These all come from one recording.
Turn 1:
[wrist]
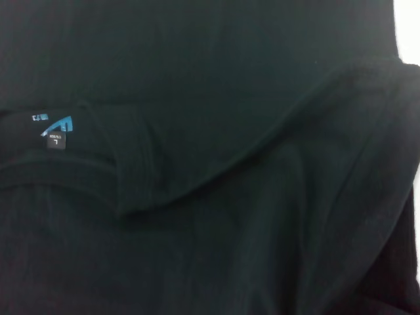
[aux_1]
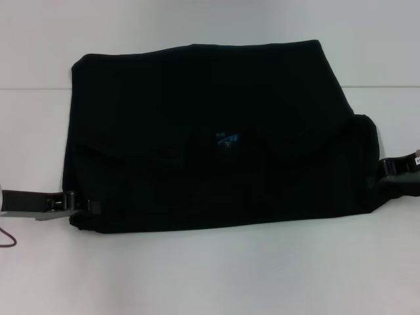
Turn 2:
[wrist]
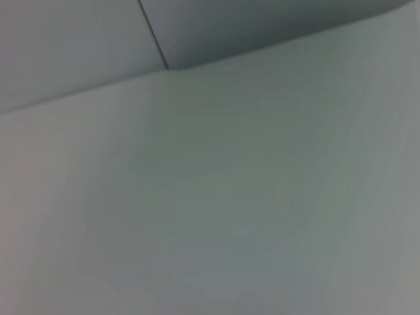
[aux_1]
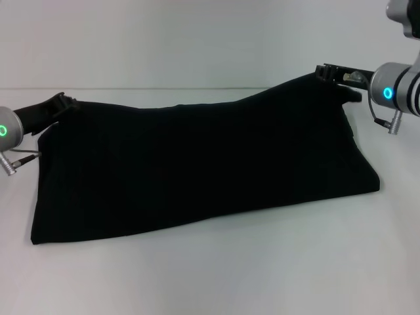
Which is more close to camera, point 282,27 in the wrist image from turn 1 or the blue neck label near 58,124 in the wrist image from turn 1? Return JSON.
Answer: {"answer": "point 282,27 in the wrist image from turn 1"}
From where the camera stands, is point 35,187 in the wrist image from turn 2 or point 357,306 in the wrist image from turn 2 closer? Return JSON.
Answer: {"answer": "point 357,306 in the wrist image from turn 2"}
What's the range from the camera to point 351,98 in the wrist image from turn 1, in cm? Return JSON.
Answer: {"answer_cm": 23.9}
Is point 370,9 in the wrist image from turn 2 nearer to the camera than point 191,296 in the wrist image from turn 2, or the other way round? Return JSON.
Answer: {"answer": "point 191,296 in the wrist image from turn 2"}
